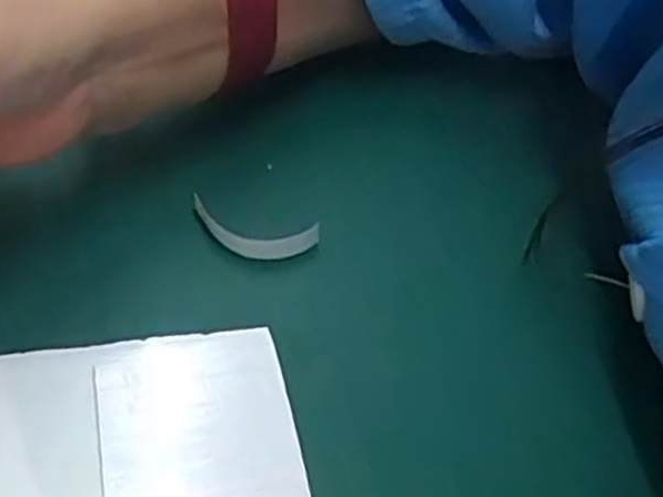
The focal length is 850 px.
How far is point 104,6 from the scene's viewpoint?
212 millimetres

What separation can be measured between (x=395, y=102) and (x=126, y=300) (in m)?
0.125

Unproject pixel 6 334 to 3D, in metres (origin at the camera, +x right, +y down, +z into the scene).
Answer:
(-0.089, 0.024, 0.226)

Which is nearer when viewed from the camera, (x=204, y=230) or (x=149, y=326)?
(x=149, y=326)

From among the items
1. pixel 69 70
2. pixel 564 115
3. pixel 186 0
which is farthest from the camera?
pixel 564 115

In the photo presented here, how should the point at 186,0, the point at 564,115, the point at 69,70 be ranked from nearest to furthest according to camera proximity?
1. the point at 69,70
2. the point at 186,0
3. the point at 564,115

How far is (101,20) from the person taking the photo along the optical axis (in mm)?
210

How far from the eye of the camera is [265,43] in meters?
0.264

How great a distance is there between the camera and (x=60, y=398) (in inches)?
8.50

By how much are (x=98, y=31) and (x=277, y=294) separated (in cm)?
9.0

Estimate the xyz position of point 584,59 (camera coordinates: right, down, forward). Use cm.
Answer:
(8.4, -6.4, 29.4)

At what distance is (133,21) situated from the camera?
21.7cm

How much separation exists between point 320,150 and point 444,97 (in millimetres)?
52

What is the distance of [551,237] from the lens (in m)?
0.255

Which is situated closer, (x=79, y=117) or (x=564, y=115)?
(x=79, y=117)

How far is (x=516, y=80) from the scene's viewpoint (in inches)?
12.30

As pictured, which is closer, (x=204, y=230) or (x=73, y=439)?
(x=73, y=439)

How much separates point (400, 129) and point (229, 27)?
0.077 m

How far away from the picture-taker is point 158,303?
0.791ft

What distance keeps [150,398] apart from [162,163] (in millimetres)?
88

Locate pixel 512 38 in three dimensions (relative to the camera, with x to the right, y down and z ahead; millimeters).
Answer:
(63, -74, 304)

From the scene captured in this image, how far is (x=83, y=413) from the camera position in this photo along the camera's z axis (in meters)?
0.213

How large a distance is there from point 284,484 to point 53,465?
5.7 centimetres
